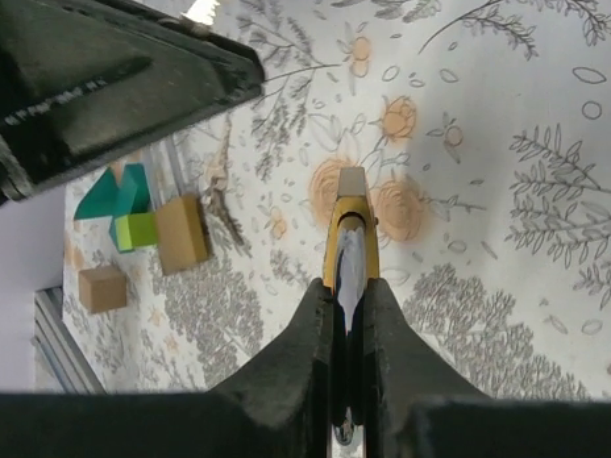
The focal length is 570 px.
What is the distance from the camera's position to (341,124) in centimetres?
26.9

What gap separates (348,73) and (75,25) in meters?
0.12

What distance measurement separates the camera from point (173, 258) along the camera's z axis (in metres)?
0.40

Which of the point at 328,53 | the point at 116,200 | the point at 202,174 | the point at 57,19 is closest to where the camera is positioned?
the point at 57,19

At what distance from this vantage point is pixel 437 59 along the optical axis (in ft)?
0.73

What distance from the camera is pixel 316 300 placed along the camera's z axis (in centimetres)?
12.4

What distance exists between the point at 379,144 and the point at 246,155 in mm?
108

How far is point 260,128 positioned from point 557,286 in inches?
7.34

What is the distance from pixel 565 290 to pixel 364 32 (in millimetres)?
139

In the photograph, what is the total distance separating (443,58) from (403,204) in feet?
0.21

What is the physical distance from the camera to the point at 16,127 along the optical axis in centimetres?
18.2

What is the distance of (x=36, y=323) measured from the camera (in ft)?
2.50

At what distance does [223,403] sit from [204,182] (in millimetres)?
348

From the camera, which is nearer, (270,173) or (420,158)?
(420,158)

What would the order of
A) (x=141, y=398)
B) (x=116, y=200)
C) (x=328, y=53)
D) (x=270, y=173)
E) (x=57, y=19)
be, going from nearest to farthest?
(x=141, y=398)
(x=57, y=19)
(x=328, y=53)
(x=270, y=173)
(x=116, y=200)

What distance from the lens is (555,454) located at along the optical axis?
0.103 ft

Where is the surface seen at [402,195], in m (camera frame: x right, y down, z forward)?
(0.042, -0.015, 0.245)

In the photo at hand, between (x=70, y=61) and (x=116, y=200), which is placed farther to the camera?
(x=116, y=200)

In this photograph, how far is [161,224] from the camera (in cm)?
40.5

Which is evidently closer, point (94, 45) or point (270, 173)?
point (94, 45)

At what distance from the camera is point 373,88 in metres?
0.25

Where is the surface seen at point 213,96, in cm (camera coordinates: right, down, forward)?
(-2.9, -4.3, 18.7)

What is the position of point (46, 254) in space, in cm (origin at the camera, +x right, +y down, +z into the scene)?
(-31.8, 3.1, 73.1)
